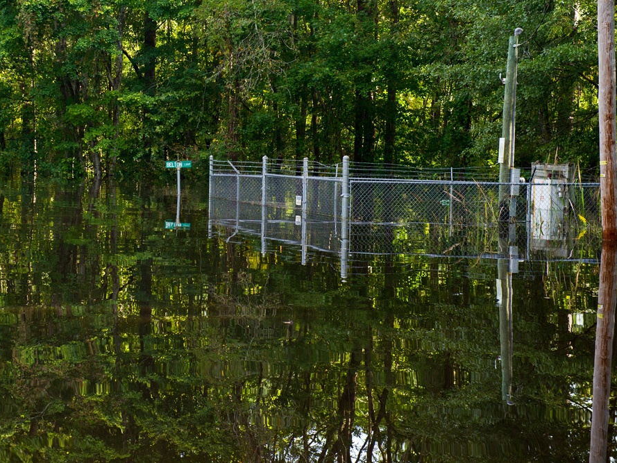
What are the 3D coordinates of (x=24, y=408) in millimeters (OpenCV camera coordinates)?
(-1846, 1151, 5058)

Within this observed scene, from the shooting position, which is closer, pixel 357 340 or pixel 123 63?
pixel 357 340

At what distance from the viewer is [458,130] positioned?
37334mm

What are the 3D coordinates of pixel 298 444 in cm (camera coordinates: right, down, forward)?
(-6, 126, 462)

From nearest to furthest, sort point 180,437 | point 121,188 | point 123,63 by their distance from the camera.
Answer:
point 180,437 → point 121,188 → point 123,63

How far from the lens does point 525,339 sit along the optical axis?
24.0 ft

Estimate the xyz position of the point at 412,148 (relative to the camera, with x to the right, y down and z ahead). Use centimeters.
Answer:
(567, -450, 4272)

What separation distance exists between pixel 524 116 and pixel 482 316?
18.1 meters

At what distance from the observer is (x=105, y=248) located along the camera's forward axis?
13.5 metres

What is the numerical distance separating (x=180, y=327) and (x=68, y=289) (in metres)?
2.61

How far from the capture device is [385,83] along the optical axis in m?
38.4

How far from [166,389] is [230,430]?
2.90ft

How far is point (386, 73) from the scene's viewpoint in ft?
124

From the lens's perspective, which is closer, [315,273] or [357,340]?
[357,340]

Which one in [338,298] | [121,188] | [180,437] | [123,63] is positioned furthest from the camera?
[123,63]

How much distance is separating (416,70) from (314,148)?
1480 cm

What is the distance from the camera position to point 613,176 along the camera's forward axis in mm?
14401

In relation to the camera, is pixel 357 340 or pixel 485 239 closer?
pixel 357 340

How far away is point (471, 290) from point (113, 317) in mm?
4513

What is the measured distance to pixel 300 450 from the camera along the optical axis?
14.9ft

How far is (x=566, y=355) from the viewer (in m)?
6.75

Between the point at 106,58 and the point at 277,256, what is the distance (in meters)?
39.0

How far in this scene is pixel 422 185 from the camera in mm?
27080
